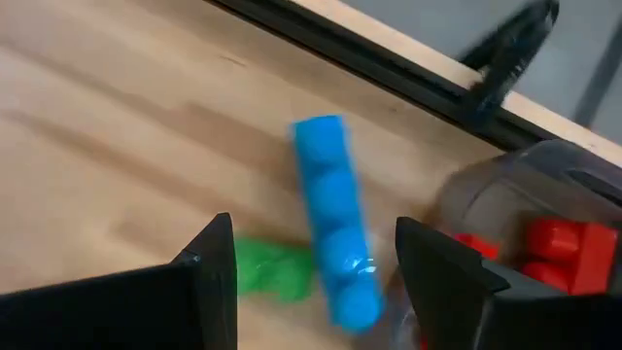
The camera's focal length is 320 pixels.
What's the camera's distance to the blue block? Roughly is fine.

~178 millimeters

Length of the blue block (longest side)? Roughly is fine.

~121 millimeters

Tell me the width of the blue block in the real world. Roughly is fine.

~29 millimeters

